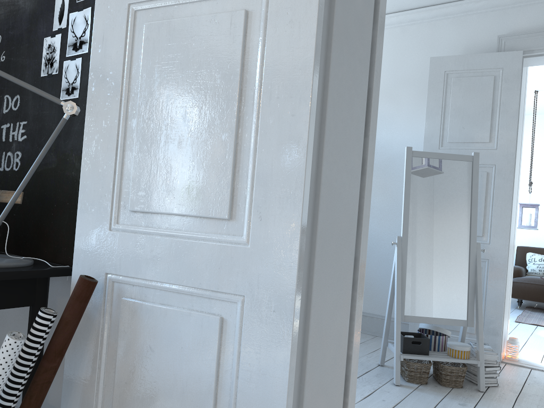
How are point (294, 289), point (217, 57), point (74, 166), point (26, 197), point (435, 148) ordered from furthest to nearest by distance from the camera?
point (435, 148) > point (26, 197) > point (74, 166) > point (217, 57) > point (294, 289)

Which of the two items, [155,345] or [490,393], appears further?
[490,393]

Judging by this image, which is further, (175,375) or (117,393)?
(117,393)

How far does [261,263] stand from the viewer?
3.45 ft

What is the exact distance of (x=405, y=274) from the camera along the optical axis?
9.92ft

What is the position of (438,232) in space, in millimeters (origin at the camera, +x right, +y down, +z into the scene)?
(1082, 132, 3070)

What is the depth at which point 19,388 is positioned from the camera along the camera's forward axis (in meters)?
1.14

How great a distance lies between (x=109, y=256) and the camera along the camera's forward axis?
1240mm

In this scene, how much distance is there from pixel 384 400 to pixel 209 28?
2.21 metres

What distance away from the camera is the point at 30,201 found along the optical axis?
1661mm

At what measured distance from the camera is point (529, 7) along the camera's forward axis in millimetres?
3587

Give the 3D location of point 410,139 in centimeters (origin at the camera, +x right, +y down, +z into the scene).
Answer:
(119, -63, 405)

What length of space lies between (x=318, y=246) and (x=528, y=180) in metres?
7.06

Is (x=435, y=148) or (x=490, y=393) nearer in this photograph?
(x=490, y=393)

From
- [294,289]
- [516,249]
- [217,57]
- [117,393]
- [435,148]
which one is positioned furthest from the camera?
[516,249]

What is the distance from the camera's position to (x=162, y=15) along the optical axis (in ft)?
3.98

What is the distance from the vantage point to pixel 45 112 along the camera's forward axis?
64.5 inches

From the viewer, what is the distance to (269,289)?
40.9 inches

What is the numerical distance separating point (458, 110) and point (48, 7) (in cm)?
303

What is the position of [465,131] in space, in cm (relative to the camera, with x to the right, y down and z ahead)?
(150, -63, 366)

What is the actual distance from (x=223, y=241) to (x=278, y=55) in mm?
439

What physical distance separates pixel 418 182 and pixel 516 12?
172 centimetres

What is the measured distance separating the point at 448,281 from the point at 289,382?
7.57 feet
